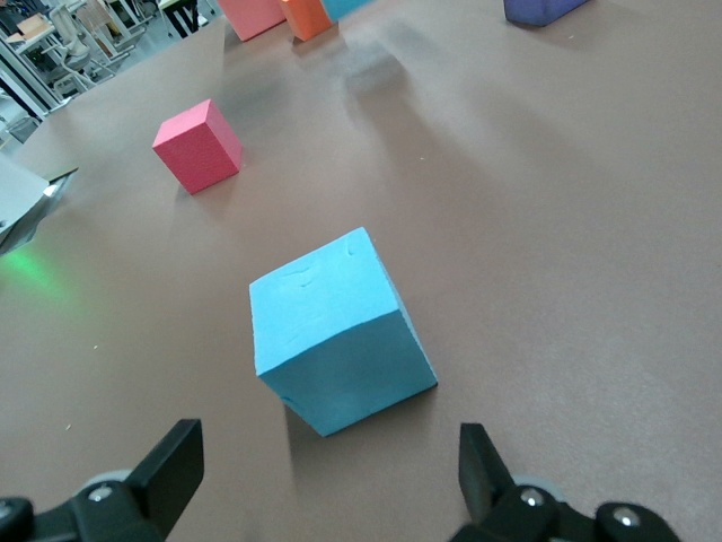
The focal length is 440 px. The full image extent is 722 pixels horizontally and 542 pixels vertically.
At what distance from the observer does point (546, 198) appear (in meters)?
0.261

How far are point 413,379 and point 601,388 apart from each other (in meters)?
0.078

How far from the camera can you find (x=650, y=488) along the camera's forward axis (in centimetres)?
15.0

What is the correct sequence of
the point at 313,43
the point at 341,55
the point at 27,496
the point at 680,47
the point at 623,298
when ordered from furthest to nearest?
the point at 313,43 → the point at 341,55 → the point at 680,47 → the point at 27,496 → the point at 623,298

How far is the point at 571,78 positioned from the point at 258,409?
1.074 ft

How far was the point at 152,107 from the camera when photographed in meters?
0.761

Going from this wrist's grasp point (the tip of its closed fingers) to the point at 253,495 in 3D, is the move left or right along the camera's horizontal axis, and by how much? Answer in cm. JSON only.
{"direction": "left", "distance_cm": 4.1}

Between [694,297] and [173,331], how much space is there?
12.21 inches

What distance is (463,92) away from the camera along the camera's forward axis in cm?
38.3

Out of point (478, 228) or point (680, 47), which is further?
point (680, 47)

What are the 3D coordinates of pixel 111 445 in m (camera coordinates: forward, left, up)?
(0.261, 0.153, -0.104)

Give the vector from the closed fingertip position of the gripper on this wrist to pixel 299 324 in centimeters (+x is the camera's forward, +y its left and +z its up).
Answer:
(1.9, 1.6, 3.8)

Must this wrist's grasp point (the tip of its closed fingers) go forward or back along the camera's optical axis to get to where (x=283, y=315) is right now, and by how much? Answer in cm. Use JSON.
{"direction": "forward", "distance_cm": 2.7}

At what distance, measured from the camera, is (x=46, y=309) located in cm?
41.0

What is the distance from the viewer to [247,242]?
355 millimetres

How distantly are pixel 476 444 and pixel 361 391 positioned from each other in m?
0.075

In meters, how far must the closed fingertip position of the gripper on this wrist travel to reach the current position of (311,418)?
0.039

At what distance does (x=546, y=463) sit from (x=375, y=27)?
59.3 cm

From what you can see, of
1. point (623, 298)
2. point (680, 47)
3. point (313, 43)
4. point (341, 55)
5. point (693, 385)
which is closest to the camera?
point (693, 385)

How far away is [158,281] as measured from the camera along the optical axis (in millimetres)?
368

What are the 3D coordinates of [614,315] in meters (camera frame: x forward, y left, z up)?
(0.196, -0.113, -0.019)

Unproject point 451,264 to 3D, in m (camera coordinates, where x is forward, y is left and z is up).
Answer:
(0.255, -0.051, 0.005)

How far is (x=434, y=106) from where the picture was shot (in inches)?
15.17

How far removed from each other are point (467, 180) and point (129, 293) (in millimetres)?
294

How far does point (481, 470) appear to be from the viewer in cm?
11.9

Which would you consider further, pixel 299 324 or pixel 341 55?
pixel 341 55

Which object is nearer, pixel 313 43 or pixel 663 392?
pixel 663 392
